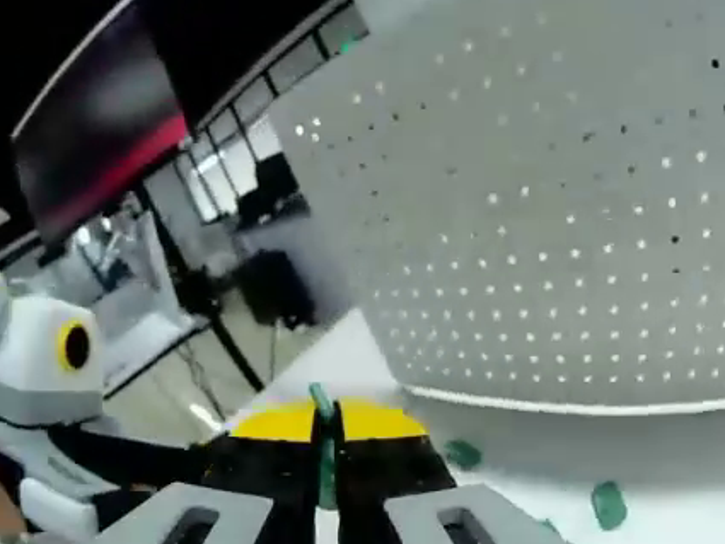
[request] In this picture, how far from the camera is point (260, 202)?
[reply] about 283.5 centimeters
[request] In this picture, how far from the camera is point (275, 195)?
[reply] about 286.4 centimeters
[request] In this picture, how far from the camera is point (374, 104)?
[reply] about 25.6 centimeters
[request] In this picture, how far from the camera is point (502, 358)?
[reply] about 32.3 centimeters
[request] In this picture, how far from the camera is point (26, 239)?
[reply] about 380.3 centimeters
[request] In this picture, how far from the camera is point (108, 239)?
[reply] about 413.3 centimeters
